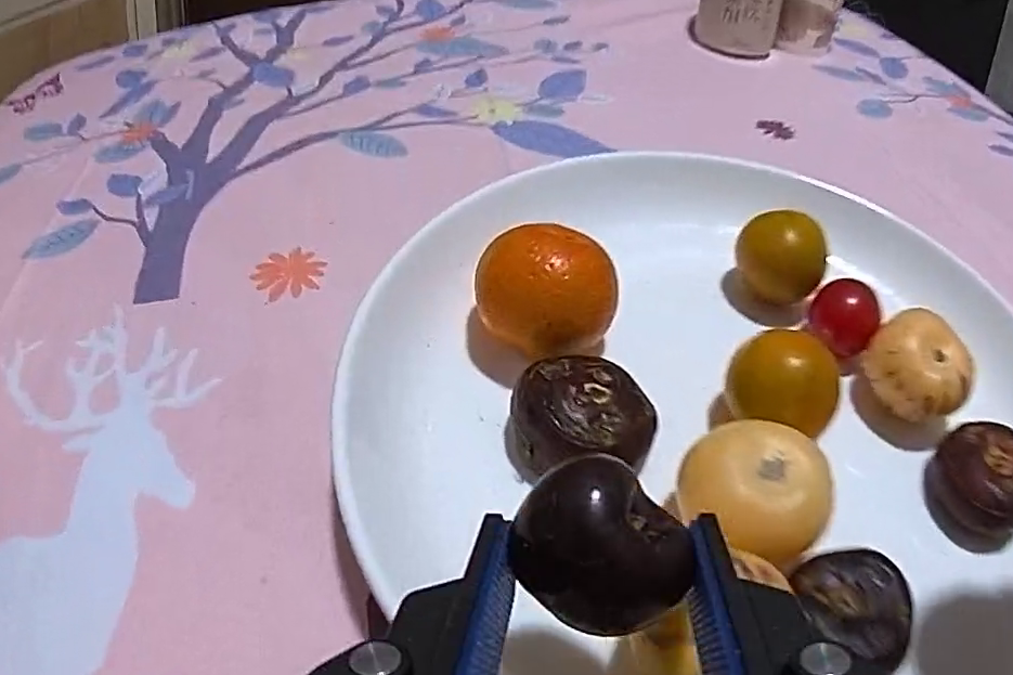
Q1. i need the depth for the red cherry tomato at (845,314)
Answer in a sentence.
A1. The z-distance from the camera to the red cherry tomato at (845,314) is 23.1 cm.

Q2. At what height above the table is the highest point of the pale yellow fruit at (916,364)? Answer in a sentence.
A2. The top of the pale yellow fruit at (916,364) is 4.2 cm above the table.

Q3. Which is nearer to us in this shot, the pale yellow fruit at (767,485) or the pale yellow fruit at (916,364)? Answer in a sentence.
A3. Of the two, the pale yellow fruit at (767,485) and the pale yellow fruit at (916,364), the one nearest the camera is the pale yellow fruit at (767,485).

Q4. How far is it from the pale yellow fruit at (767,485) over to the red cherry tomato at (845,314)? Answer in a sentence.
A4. Between the pale yellow fruit at (767,485) and the red cherry tomato at (845,314), the distance is 9.4 cm.

